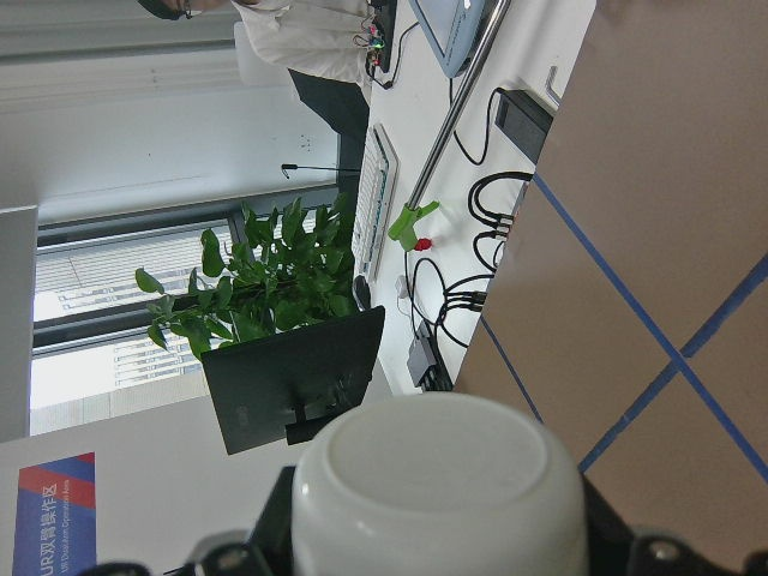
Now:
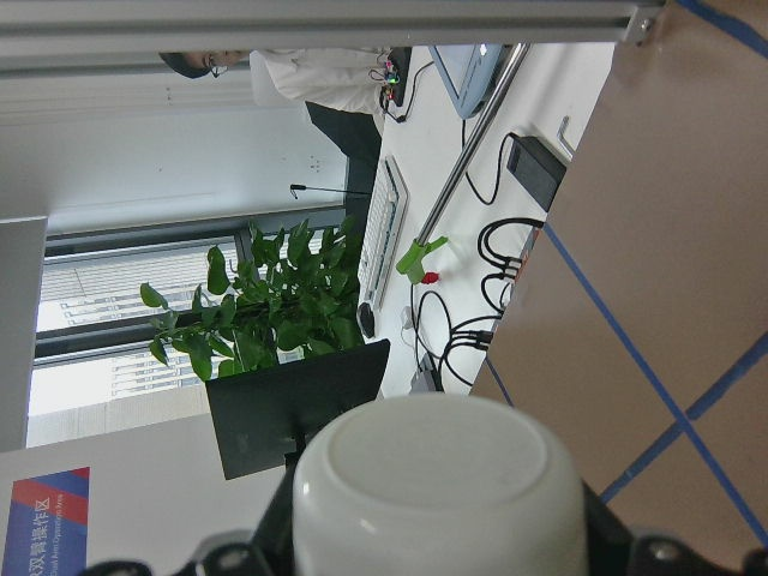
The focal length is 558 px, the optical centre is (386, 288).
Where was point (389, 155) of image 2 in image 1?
[377, 123]
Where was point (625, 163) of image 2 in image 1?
[613, 103]
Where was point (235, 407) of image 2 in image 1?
[233, 380]
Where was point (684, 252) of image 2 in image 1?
[674, 189]
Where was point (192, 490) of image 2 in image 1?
[197, 470]
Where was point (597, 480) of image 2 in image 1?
[594, 426]
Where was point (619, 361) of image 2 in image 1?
[613, 307]
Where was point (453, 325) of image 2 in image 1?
[446, 287]
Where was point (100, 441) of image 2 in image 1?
[103, 426]
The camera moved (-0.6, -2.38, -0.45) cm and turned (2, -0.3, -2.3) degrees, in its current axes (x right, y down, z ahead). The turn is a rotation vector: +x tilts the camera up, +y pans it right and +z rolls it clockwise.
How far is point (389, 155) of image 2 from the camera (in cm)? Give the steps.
Same point in image 1: (377, 123)
Lens distortion: small
Corrected for the turn = (377, 123) rotated by (-2, 0.3, 2.3) degrees = (386, 144)
Shift in y = 144 - 155 = -11 px
Pixels from centre = 144 - 288 = -144 px
Depth = (focal length * move down - pixels from centre * move ahead) / shift = (558 * (-2.38) - (-144) * (-0.45)) / (-11) = (-1328.04 - 64.8) / (-11) = -1392.84 / (-11) = 126.6 cm
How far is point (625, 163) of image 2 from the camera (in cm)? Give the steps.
Same point in image 1: (613, 103)
Lens distortion: small
Corrected for the turn = (613, 103) rotated by (-2, 0.3, 2.3) degrees = (621, 133)
Shift in y = 133 - 163 = -30 px
Pixels from centre = 133 - 288 = -155 px
Depth = (focal length * move down - pixels from centre * move ahead) / shift = (558 * (-2.38) - (-155) * (-0.45)) / (-30) = (-1328.04 - 69.75) / (-30) = -1397.79 / (-30) = 46.6 cm
